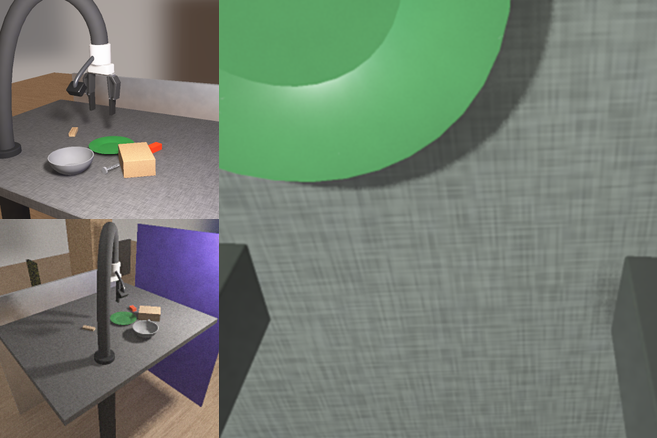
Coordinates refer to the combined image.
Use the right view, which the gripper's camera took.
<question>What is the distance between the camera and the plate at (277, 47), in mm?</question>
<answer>203</answer>
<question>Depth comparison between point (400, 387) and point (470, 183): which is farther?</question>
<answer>point (400, 387)</answer>
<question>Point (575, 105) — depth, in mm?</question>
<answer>212</answer>
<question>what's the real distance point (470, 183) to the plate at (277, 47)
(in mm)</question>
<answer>83</answer>
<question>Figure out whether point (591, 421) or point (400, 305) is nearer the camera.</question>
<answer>point (400, 305)</answer>
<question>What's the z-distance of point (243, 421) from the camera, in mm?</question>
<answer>353</answer>
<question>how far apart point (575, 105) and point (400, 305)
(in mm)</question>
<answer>126</answer>
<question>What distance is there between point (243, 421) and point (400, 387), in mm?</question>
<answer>94</answer>
